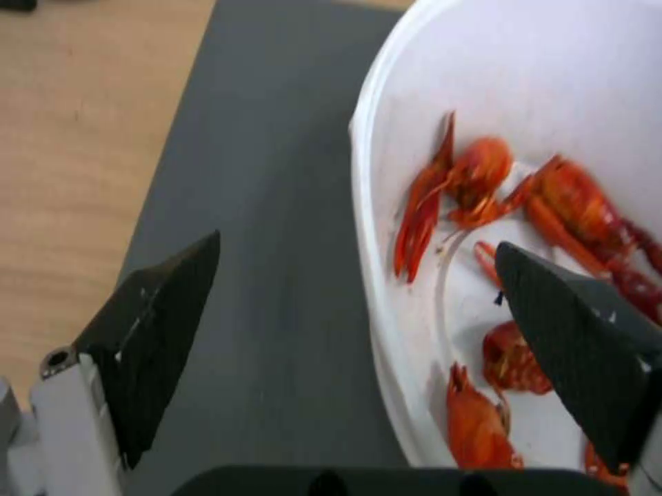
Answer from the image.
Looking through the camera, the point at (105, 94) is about 25.5 cm away.
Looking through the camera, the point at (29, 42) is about 27.2 cm away.
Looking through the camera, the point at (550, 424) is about 16.9 cm away.
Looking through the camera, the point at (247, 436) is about 17.0 cm away.
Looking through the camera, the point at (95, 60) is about 26.9 cm away.
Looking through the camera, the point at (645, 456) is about 6.9 cm away.
